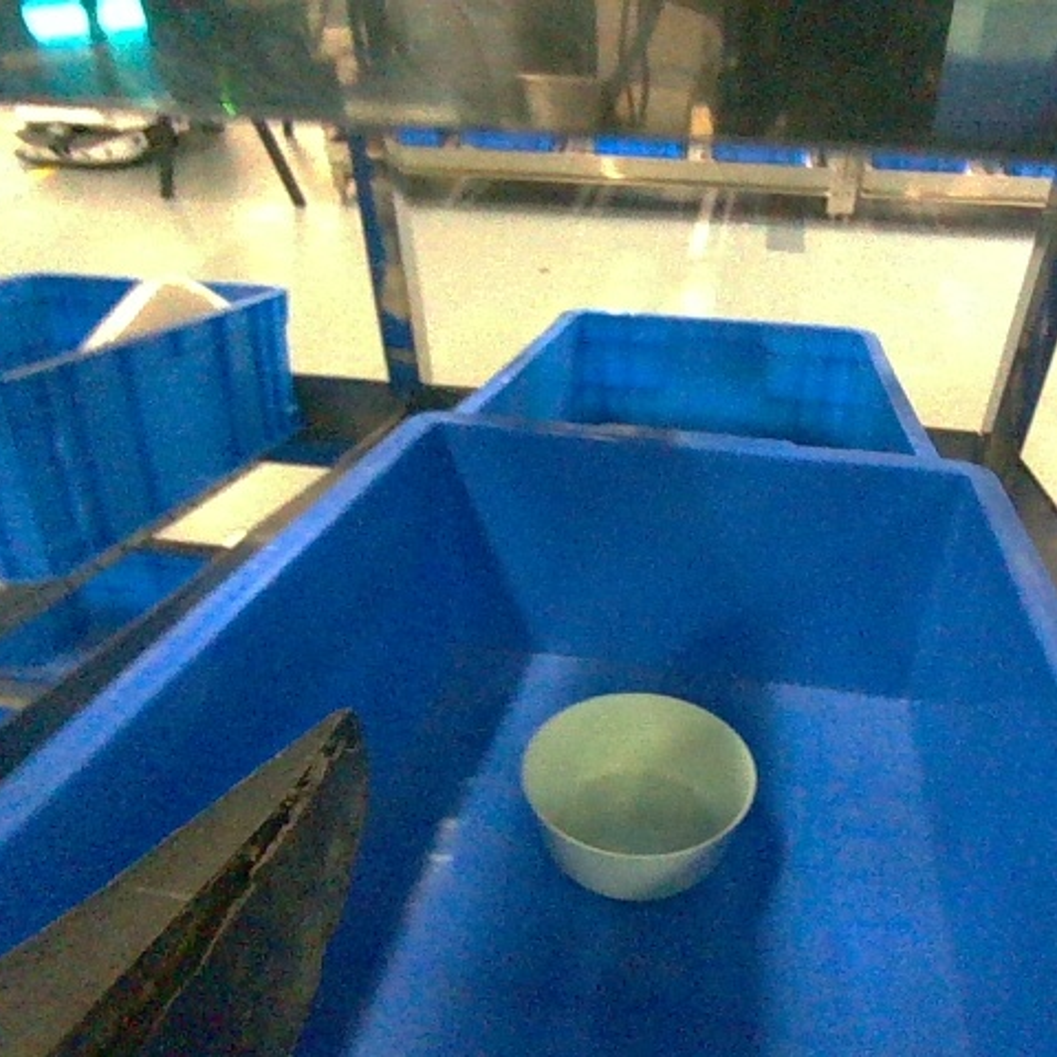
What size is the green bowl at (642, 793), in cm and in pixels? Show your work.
Physical span ≈ 11.8 cm
Opposite edges: (561, 712), (714, 865)
Span in pixels = √((714 - 561)² + (865 - 712)²) = 216 px
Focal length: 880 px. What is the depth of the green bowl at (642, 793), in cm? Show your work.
Distance = focal length × physical span / span in pixels = 880 × 11.8 / 216 = 48.1 cm
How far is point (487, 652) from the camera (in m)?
0.613
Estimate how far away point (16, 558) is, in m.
0.683
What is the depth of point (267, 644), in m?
0.369
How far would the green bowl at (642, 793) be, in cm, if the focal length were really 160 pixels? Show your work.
Distance = focal length × physical span / span in pixels = 160 × 11.8 / 216 = 8.7 cm
